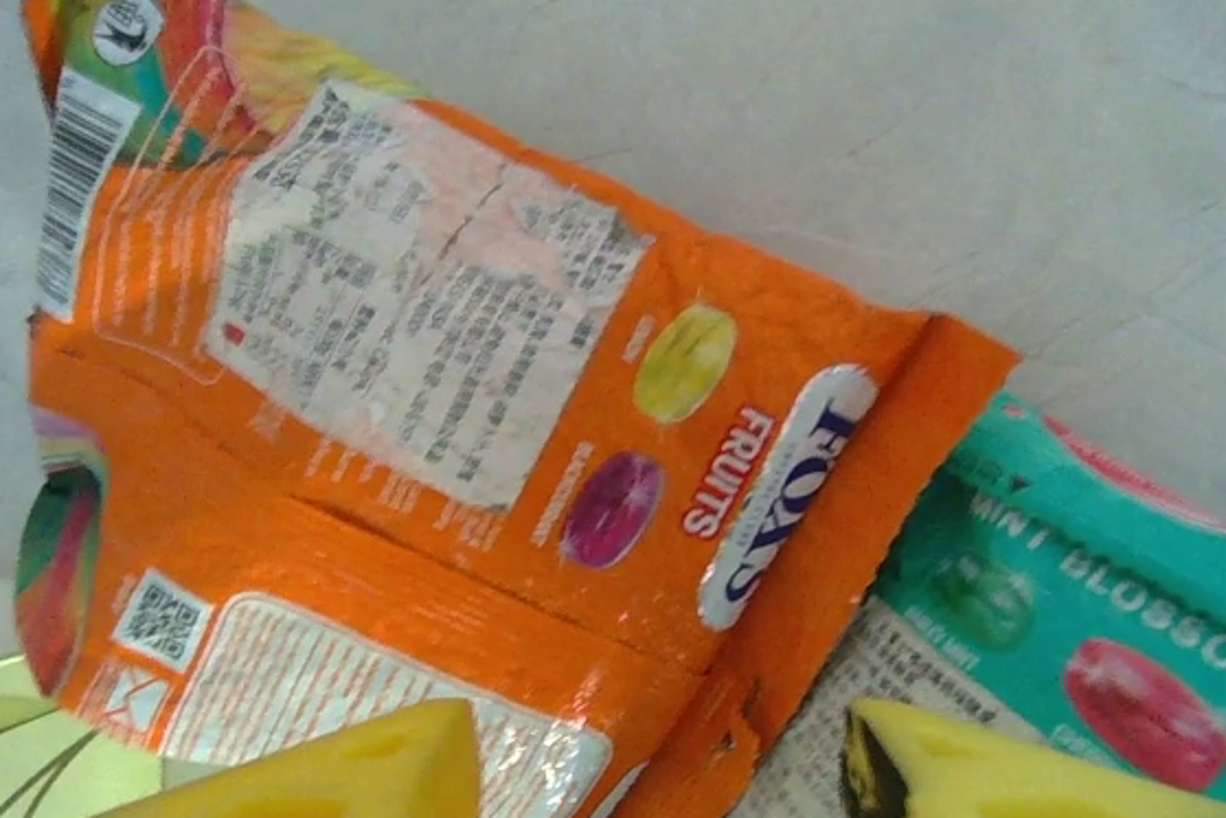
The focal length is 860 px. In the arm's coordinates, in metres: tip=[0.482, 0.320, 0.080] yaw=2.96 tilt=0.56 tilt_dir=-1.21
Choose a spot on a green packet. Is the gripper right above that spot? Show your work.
Green packet: pixel (1062, 604)
Spot straight below the gripper: (742, 650)
Offset right in the image ≈ 0.044 m
Offset up in the image ≈ 0.012 m
Image right, in the arm's axes = (cos(yaw), sin(yaw)) = (cos(2.96), sin(2.96)) = (-0.984, 0.181)
Image up, in the arm's axes = (-sin(yaw), cos(yaw)) = (-0.181, -0.984)
Move = offset right * image right + offset up * image up = 0.044 * (-0.984, 0.181) + 0.012 * (-0.181, -0.984) = (-0.045, -0.004) m
New position = tip + move = (0.482, 0.320) + (-0.045, -0.004) = (0.437, 0.316) m
Length of the move = sqrt((-0.045)^2 + (-0.004)^2) = 0.045 m
Lined up (within 0.02 m)? 0.045 >= 0.02, so no
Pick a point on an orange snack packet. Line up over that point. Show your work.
Orange snack packet: pixel (415, 415)
Spot straight below the gripper: (742, 650)
Offset right in the image ≈ -0.041 m
Offset up in the image ≈ 0.036 m
Image right, in the arm's axes = (cos(yaw), sin(yaw)) = (cos(2.96), sin(2.96)) = (-0.984, 0.181)
Image up, in the arm's axes = (-sin(yaw), cos(yaw)) = (-0.181, -0.984)
Move = offset right * image right + offset up * image up = -0.041 * (-0.984, 0.181) + 0.036 * (-0.181, -0.984) = (0.034, -0.043) m
New position = tip + move = (0.482, 0.320) + (0.034, -0.043) = (0.516, 0.277) m
Length of the move = sqrt(0.034^2 + (-0.043)^2) = 0.055 m
Lined up before moving (within 0.02 m)? 0.055 >= 0.02, so no
